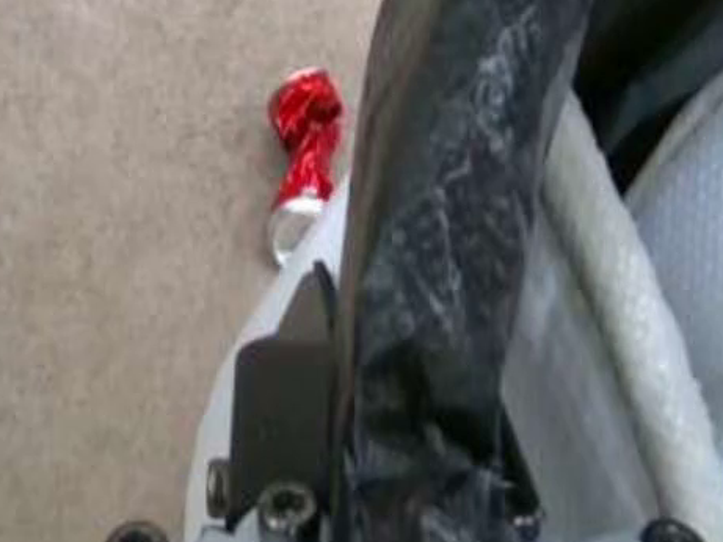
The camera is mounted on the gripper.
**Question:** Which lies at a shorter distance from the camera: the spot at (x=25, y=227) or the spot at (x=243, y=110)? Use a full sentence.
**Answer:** In the comparison between the spot at (x=25, y=227) and the spot at (x=243, y=110), the closer to the camera is the spot at (x=25, y=227).

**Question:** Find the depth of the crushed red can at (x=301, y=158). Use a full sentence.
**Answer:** The crushed red can at (x=301, y=158) has a depth from the camera of 551 millimetres.

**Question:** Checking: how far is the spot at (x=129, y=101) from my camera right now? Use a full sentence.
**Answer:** The distance from the camera to the spot at (x=129, y=101) comes out to 551 millimetres.

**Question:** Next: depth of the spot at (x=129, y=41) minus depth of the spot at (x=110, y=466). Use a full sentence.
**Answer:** Behind the spot at (x=110, y=466), at a greater camera distance, sits the spot at (x=129, y=41), by 122 millimetres.

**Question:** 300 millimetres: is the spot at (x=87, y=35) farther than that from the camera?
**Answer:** Yes

